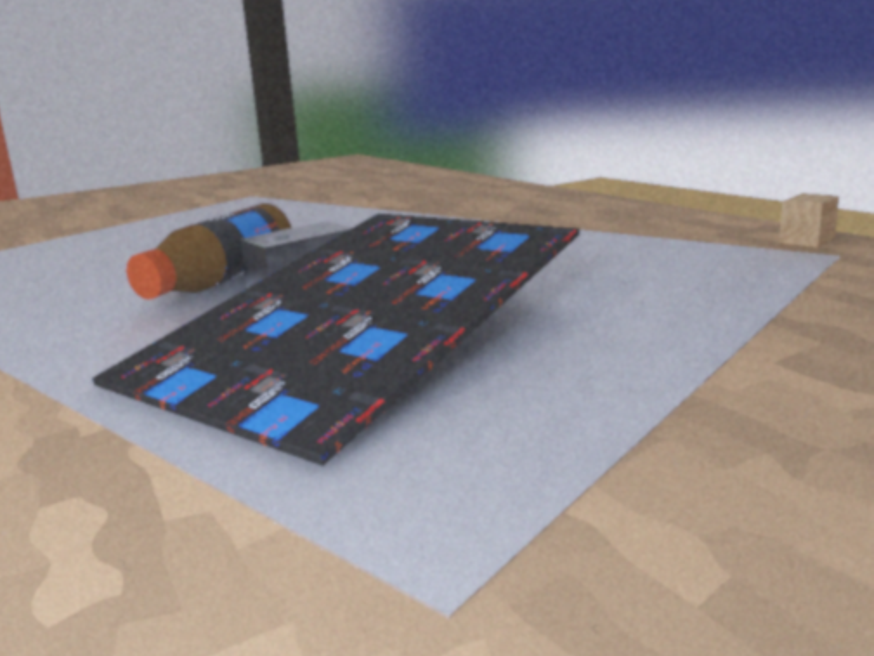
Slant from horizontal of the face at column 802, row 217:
90 deg
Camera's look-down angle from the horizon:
20 deg
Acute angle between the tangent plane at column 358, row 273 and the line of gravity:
81 deg
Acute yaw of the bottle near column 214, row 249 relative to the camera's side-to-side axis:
64 deg
